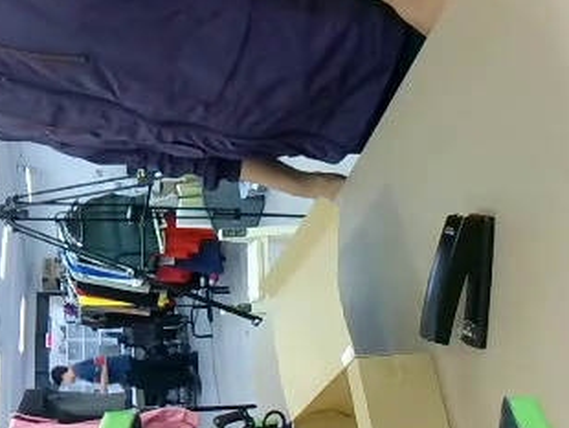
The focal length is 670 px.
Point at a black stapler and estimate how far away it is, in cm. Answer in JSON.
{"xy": [463, 263], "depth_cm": 55.8}
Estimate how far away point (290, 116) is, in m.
0.823
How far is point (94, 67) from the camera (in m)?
0.718
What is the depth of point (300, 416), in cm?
80.1
